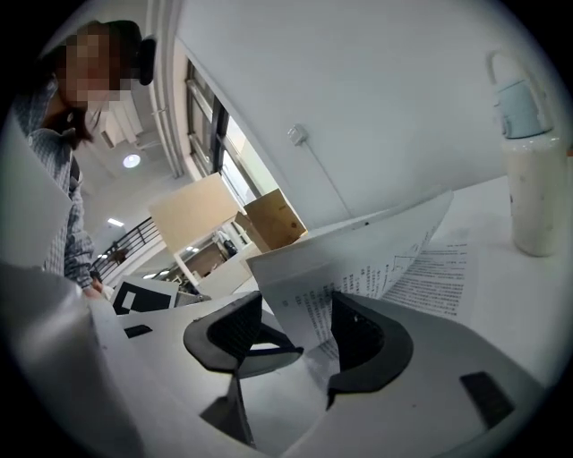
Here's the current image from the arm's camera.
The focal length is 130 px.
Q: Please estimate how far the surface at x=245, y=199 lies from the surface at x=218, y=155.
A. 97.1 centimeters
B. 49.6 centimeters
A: A
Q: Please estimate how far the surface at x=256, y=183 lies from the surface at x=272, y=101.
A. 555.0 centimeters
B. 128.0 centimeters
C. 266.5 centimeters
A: B
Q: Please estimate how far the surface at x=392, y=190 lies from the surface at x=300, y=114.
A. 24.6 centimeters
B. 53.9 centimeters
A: B
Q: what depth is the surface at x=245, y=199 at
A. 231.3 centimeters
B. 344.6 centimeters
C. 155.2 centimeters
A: A
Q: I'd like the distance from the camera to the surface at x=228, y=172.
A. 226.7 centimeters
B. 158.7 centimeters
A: A
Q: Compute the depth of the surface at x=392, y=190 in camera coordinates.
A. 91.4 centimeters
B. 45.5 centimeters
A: B
